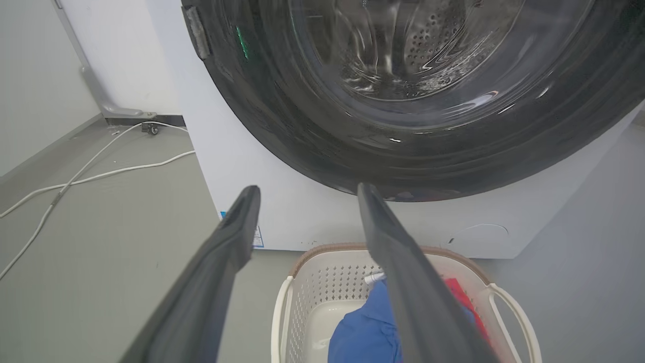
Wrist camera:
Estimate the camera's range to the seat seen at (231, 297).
not found
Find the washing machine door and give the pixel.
(428, 152)
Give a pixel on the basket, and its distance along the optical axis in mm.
(302, 303), 399 millimeters
